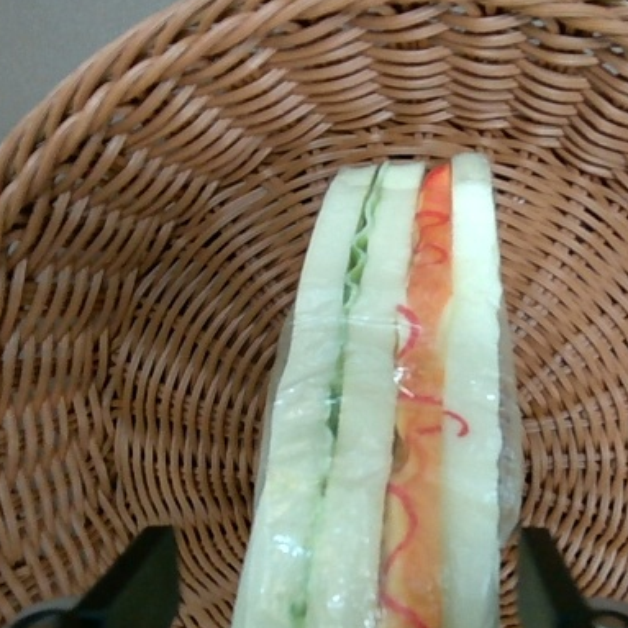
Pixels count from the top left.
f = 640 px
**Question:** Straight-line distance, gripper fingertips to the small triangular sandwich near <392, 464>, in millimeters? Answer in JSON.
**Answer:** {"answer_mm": 46}

